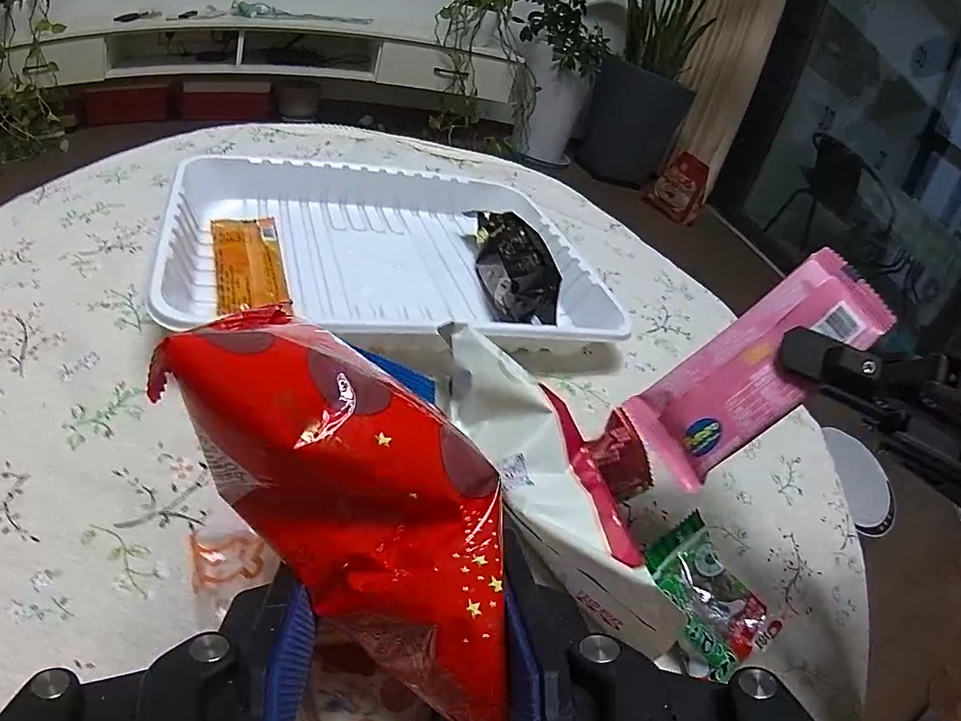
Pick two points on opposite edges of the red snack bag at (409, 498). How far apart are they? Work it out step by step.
Real size ≈ 4.1 cm
Endpoints: (304, 584), (474, 446)
Size in the image = sqrt((474 - 304)^2 + (584 - 446)^2) = 219 px
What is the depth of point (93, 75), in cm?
136.9
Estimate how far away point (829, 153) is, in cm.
176.4
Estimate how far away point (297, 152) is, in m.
0.45
